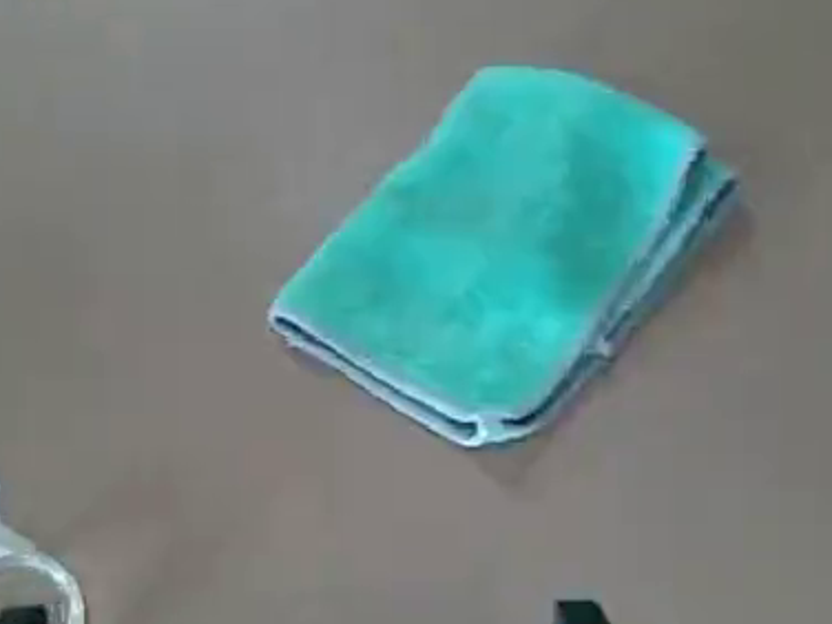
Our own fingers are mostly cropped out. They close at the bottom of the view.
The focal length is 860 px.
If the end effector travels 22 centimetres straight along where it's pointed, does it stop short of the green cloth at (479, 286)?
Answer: No
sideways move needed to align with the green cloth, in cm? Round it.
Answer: Estimate: 5 centimetres right.
